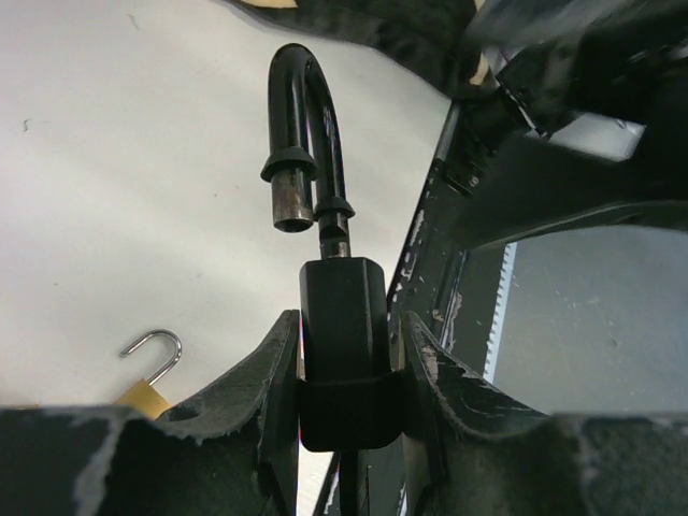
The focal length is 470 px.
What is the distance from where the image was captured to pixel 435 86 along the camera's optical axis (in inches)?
22.03

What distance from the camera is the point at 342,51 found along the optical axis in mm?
509

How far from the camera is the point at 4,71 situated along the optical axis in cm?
34.1

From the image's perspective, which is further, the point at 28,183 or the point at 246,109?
the point at 246,109

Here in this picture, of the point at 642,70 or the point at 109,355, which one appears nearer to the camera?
the point at 642,70

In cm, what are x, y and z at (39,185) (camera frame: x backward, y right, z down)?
(-32.4, -20.9, -5.0)

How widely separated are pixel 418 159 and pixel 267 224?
20.0 cm

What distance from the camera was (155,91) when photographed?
0.390 meters

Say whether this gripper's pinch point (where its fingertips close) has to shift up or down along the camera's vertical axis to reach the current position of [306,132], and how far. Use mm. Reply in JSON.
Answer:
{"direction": "up", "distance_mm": 56}

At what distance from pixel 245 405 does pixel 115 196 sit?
0.315 m

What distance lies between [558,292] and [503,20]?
0.473 metres

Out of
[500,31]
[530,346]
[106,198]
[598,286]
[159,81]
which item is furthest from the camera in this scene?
[598,286]

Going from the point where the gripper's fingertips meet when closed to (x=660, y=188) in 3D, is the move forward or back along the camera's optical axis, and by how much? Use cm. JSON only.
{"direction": "forward", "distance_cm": 3.9}

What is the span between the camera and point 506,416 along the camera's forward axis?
0.068 m

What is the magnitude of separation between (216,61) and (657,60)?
361mm

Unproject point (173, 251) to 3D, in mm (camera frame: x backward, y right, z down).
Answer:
(-351, -127, -5)

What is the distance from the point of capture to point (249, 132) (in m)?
0.418

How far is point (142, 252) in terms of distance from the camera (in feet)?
1.117

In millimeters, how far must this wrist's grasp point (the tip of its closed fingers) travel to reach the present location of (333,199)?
41

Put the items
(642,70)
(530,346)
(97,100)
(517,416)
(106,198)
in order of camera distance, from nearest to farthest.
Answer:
(517,416)
(642,70)
(106,198)
(97,100)
(530,346)

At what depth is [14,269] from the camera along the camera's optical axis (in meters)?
0.301

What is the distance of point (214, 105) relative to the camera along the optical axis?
411 millimetres

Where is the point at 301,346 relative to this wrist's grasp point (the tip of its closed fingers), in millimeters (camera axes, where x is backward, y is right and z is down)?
(30, -14, 3)

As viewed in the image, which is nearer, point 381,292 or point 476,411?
point 476,411

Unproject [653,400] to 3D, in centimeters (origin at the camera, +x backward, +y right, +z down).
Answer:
(-54.3, 37.4, 17.2)

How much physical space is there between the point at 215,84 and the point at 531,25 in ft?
1.167

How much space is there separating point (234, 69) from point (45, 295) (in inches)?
10.05
